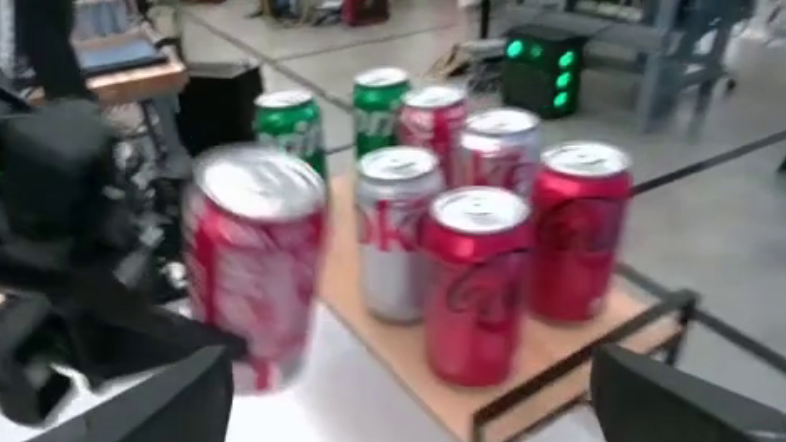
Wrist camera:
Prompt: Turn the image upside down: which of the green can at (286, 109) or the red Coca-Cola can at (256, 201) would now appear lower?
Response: The green can.

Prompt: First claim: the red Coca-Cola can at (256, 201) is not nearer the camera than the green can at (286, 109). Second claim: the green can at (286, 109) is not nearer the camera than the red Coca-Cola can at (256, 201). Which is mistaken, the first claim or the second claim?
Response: The first claim.

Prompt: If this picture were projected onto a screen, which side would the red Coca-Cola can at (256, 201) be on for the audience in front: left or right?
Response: Left.

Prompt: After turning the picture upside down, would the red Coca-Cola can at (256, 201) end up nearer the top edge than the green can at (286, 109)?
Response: Yes.

